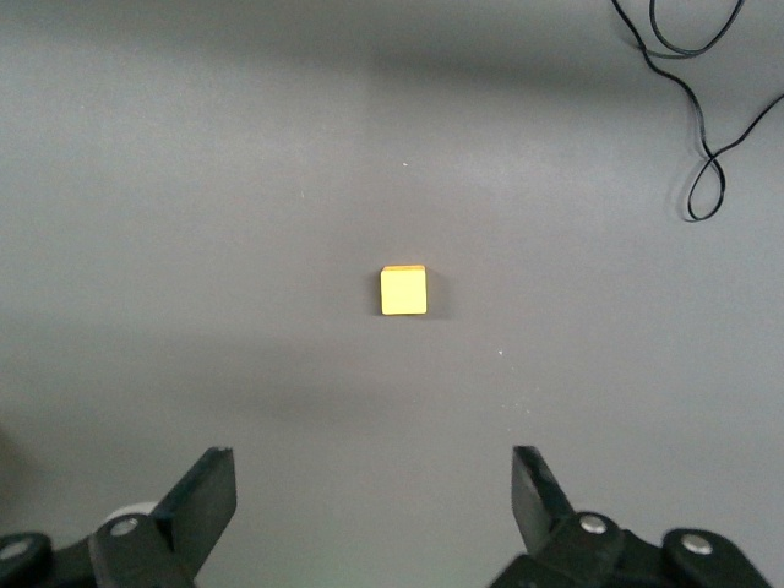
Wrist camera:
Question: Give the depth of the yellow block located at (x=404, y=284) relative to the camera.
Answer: Roughly 0.536 m

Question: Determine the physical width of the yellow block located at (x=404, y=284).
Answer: Roughly 0.050 m

